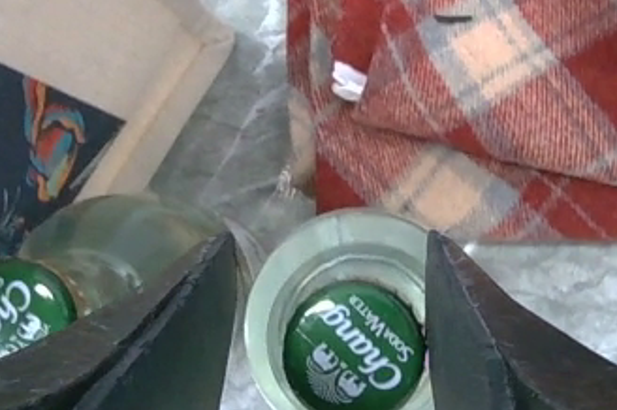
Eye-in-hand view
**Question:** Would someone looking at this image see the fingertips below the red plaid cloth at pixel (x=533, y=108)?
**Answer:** yes

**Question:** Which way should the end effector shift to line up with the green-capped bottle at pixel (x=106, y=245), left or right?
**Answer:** left

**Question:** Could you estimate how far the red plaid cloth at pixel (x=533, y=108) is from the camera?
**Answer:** 274 mm

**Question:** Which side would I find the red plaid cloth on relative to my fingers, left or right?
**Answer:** right

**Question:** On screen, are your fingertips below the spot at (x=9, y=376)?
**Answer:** no

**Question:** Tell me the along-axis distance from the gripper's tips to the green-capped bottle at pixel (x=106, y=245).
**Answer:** 16 mm

